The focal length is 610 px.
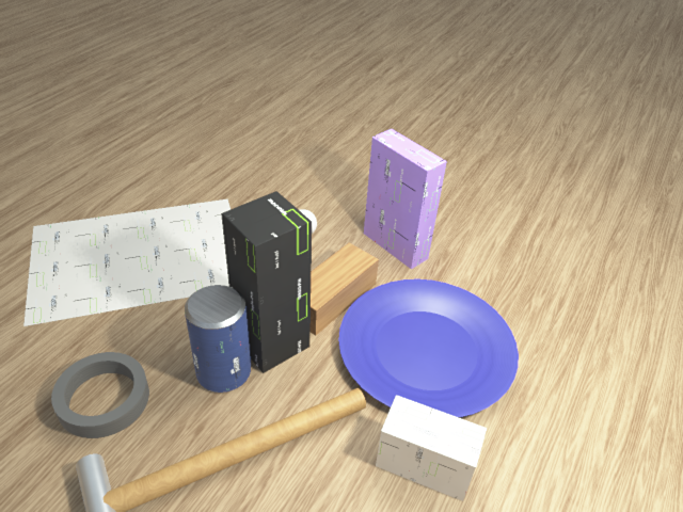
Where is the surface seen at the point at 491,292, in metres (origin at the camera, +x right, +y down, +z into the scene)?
(0.215, 0.053, 0.875)

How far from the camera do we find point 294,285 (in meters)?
0.689

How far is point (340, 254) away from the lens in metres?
0.847

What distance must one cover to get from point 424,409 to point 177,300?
38.1 centimetres

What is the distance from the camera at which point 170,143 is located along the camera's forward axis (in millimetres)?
1128

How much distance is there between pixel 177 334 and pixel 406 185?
0.361 meters

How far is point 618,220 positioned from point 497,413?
1.547ft

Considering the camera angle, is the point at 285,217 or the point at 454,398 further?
the point at 454,398

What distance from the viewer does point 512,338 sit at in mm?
787

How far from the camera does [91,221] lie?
95.1 cm

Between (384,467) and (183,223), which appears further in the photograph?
(183,223)

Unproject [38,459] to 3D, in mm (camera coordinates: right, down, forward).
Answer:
(-324, 217, 654)

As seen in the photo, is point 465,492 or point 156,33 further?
point 156,33

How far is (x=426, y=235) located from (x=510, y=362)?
218mm

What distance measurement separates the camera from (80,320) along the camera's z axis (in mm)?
801

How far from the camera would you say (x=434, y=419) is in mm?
630

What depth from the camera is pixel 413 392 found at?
2.402 feet
